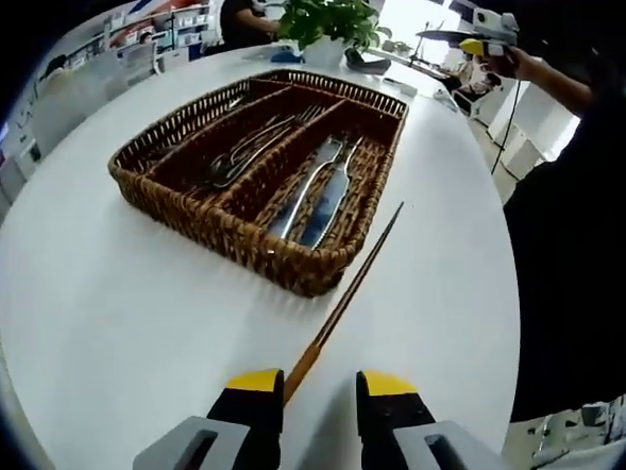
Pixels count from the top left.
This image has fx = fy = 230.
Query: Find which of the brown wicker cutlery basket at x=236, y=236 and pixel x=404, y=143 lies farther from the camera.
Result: Pixel x=404, y=143
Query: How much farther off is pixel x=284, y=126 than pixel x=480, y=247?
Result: About 6.0 centimeters
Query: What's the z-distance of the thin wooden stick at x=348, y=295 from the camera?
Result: About 15.7 centimeters
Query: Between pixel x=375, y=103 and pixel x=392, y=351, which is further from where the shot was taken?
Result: Pixel x=375, y=103
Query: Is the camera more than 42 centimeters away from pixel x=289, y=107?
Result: Nope
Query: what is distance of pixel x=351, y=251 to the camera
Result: About 11.4 centimeters
